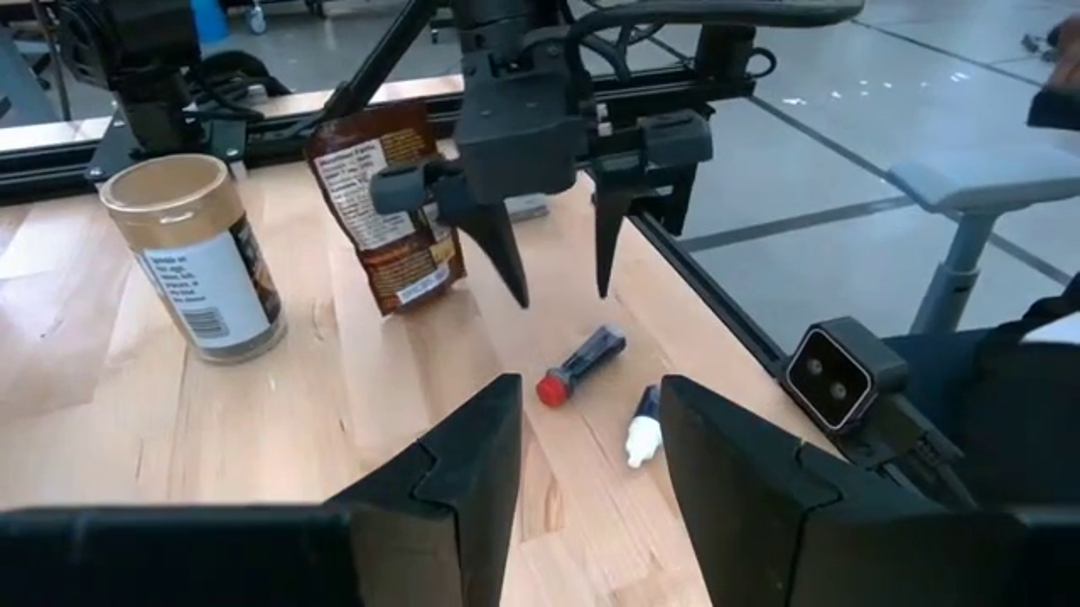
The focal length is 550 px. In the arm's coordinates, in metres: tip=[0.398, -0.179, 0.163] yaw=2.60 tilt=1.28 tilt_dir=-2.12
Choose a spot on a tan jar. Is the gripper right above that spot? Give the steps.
Tan jar: at (188, 253)
Where the gripper would land: below the image
Gap right in the image ≈ -0.193 m
Gap up in the image ≈ 0.164 m
Image right, in the arm's axes = (cos(yaw), sin(yaw)) = (cos(2.60), sin(2.60)) = (-0.857, 0.516)
Image up, in the arm's axes = (-sin(yaw), cos(yaw)) = (-0.516, -0.857)
Move = gap right × image right + gap up × image up = -0.193 × (-0.857, 0.516) + 0.164 × (-0.516, -0.857) = (0.081, -0.240) m
New position = tip + move = (0.398, -0.179) + (0.081, -0.240) = (0.479, -0.419) m
Length of the move = √(0.081² + (-0.240)²) = 0.253 m
Lined up (within 0.02 m)? 0.253 ≥ 0.02, so no
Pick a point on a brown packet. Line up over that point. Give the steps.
Brown packet: at (402, 258)
Where the gripper would land: below the image
Gap right in the image ≈ -0.091 m
Gap up in the image ≈ 0.195 m
Image right, in the arm's axes = (cos(yaw), sin(yaw)) = (cos(2.60), sin(2.60)) = (-0.857, 0.516)
Image up, in the arm's axes = (-sin(yaw), cos(yaw)) = (-0.516, -0.857)
Move = gap right × image right + gap up × image up = -0.091 × (-0.857, 0.516) + 0.195 × (-0.516, -0.857) = (-0.023, -0.214) m
New position = tip + move = (0.398, -0.179) + (-0.023, -0.214) = (0.375, -0.393) m
Length of the move = √((-0.023)² + (-0.214)²) = 0.215 m
Already lined up (within 0.02 m)? 0.215 ≥ 0.02, so no
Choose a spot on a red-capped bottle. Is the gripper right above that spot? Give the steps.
Red-capped bottle: at (581, 358)
Where the gripper would land: below the image
Gap right in the image ≈ 0.013 m
Gap up in the image ≈ 0.167 m
Image right, in the arm's axes = (cos(yaw), sin(yaw)) = (cos(2.60), sin(2.60)) = (-0.857, 0.516)
Image up, in the arm's axes = (-sin(yaw), cos(yaw)) = (-0.516, -0.857)
Move = gap right × image right + gap up × image up = 0.013 × (-0.857, 0.516) + 0.167 × (-0.516, -0.857) = (-0.097, -0.136) m
New position = tip + move = (0.398, -0.179) + (-0.097, -0.136) = (0.301, -0.315) m
Length of the move = √((-0.097)² + (-0.136)²) = 0.167 m
Lined up (within 0.02 m)? 0.167 ≥ 0.02, so no
